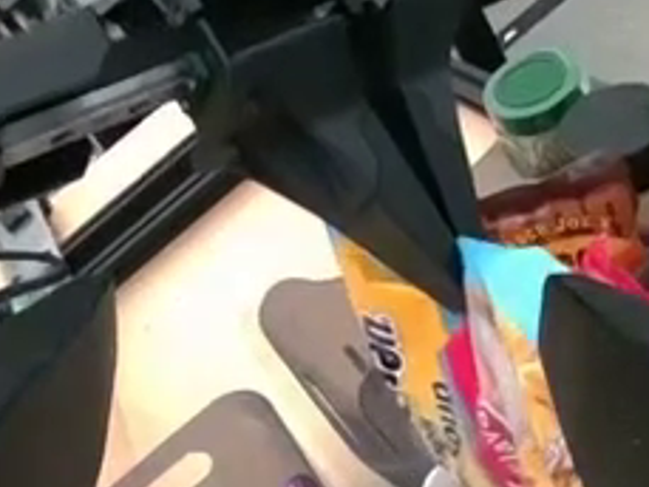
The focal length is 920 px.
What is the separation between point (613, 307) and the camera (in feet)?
0.32

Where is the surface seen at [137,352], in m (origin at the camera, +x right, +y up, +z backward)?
(-0.126, -0.072, -0.612)

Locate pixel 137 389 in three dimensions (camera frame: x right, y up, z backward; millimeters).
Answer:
(-121, -92, -589)

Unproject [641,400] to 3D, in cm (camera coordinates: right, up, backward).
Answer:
(2.9, -1.4, -8.9)

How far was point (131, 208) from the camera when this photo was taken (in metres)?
0.70

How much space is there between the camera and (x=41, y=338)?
8.5cm

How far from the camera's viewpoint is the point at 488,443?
234mm

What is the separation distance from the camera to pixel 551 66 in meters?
0.41

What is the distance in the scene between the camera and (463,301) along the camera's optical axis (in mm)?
221

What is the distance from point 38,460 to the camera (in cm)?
7.9

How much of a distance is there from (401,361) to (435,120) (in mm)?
67

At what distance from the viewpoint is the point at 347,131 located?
216mm

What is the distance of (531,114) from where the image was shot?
400mm
